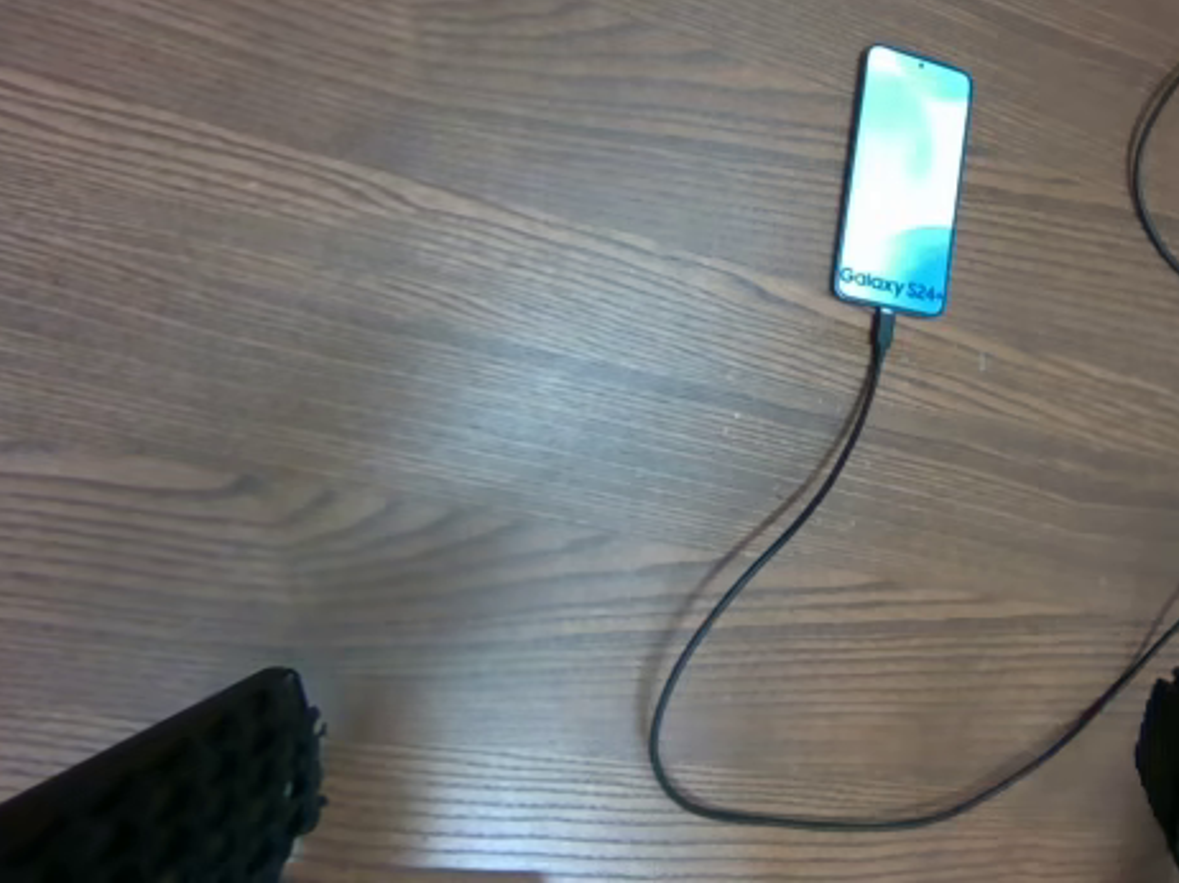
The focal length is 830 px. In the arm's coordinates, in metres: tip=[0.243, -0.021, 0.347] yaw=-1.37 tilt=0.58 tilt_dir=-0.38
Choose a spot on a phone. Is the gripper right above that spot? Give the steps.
Phone: at (897, 243)
Going straight down, the gripper lands at: (480, 501)
Gap right in the picture ≈ 0.238 m
Gap up in the picture ≈ 0.152 m
Picture right, in the arm's axes = (cos(yaw), sin(yaw)) = (cos(-1.37), sin(-1.37)) = (0.199, -0.980)
Picture up, in the arm's axes = (-sin(yaw), cos(yaw)) = (0.980, 0.199)
Move = gap right * picture right + gap up * picture up = 0.238 * (0.199, -0.980) + 0.152 * (0.980, 0.199) = (0.196, -0.203) m
Target = tip + move = (0.243, -0.021) + (0.196, -0.203) = (0.439, -0.224) m
Length of the move = sqrt(0.196^2 + (-0.203)^2) = 0.282 m
Lined up (within 0.02 m)? 0.282 >= 0.02, so no
